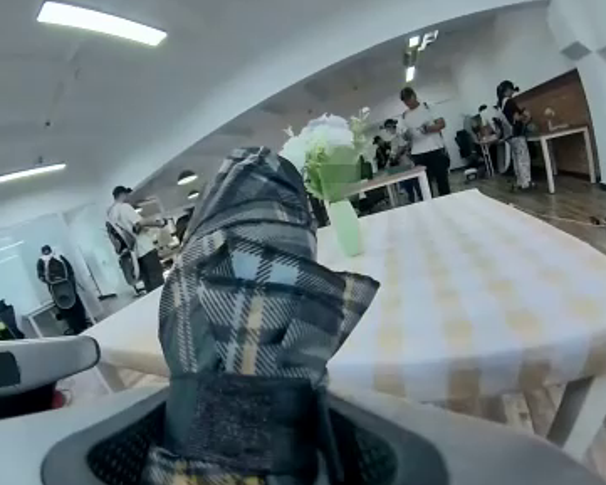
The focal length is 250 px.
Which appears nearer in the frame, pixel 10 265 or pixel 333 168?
pixel 333 168

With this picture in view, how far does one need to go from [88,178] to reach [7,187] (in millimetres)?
1887

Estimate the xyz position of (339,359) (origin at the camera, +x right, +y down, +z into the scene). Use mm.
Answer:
(49, 142, 298)

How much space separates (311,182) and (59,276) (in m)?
4.76

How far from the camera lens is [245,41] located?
284.0 cm

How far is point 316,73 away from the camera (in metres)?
2.82

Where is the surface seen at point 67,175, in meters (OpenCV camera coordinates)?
(-5.191, -1.652, 4.105)

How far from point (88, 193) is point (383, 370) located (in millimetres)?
6776

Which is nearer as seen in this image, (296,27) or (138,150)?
(296,27)

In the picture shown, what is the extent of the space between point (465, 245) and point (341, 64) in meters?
3.16

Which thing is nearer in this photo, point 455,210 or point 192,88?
point 455,210

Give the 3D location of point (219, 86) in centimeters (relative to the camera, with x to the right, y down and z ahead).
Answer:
(-109.7, -226.6, 318.9)

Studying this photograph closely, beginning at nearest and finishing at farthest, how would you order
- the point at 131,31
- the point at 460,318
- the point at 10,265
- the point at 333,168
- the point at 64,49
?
1. the point at 460,318
2. the point at 333,168
3. the point at 131,31
4. the point at 64,49
5. the point at 10,265

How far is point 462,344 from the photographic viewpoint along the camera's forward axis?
259 mm

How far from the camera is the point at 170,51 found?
9.912 ft

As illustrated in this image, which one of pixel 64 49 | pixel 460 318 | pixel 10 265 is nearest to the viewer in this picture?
pixel 460 318

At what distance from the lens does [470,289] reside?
352mm

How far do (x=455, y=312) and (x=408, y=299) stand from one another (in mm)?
80

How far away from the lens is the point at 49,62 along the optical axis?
1932 millimetres

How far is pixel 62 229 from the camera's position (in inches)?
156.31

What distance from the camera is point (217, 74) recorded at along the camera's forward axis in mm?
3119

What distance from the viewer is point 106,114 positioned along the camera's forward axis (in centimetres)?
371.5

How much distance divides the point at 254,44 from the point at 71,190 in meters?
4.99
